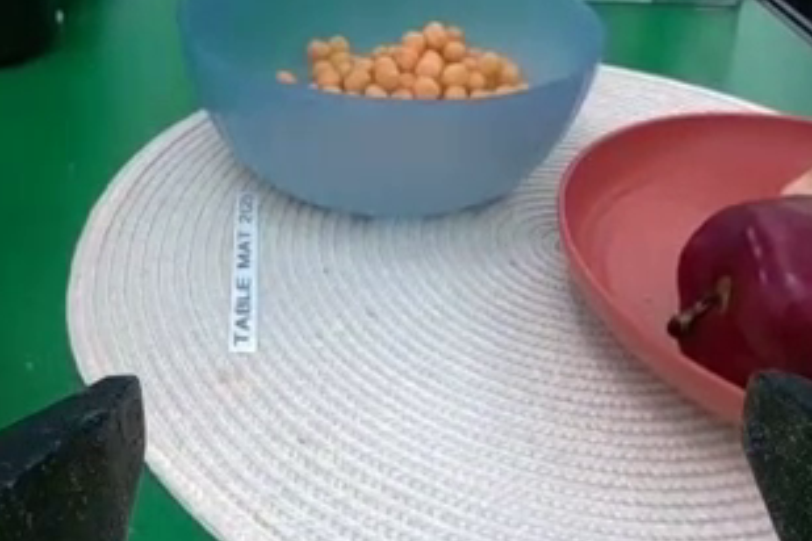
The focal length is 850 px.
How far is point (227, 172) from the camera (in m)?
0.369
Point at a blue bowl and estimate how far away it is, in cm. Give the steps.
Pixel: (369, 156)
Endpoints: (195, 82), (589, 82)
Size in the image = 589 - 195 = 394 px
True size ≈ 14.8 cm
Distance from the camera = focal length · true size / size in the image = 850 · 14.8 / 394 = 31.9 cm
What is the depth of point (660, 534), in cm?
23.1
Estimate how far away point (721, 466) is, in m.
0.250
